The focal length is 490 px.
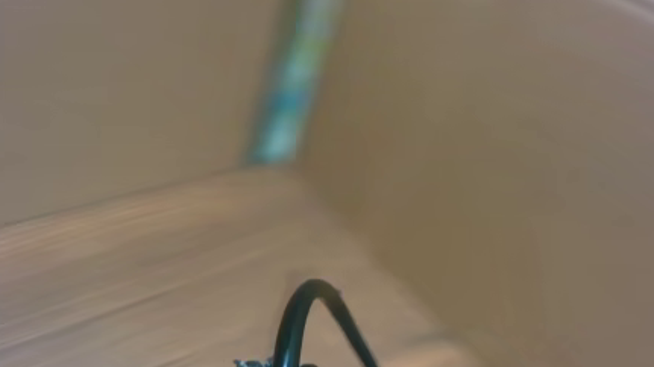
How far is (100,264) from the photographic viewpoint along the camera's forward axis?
0.565 meters

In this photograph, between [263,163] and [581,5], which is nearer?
[581,5]

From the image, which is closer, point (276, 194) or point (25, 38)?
point (25, 38)

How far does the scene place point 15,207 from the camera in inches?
21.33

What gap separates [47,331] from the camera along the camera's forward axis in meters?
0.484

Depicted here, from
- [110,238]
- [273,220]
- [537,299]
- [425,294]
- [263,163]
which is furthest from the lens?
[263,163]

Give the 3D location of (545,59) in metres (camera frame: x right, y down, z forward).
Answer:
(0.199, -0.113, 0.471)

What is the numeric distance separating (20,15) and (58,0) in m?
0.036

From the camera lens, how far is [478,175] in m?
0.558

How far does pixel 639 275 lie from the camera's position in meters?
0.466

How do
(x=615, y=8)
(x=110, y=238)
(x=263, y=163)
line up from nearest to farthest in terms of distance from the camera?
(x=615, y=8) → (x=110, y=238) → (x=263, y=163)

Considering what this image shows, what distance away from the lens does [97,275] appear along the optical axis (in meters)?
0.553

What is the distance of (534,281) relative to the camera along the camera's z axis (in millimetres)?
544

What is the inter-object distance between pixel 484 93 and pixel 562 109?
0.261 feet

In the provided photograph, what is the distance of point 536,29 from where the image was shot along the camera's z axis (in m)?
0.469

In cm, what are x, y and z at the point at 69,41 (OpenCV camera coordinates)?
(-25.3, -13.9, 47.1)

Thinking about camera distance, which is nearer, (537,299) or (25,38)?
(25,38)

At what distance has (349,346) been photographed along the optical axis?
565mm

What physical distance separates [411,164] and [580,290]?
0.229 meters

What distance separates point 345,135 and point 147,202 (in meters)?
0.287

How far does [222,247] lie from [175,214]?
0.085 metres

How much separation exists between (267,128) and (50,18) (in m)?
0.351

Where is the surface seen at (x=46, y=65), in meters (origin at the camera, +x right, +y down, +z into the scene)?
(-0.276, -0.116, 0.470)
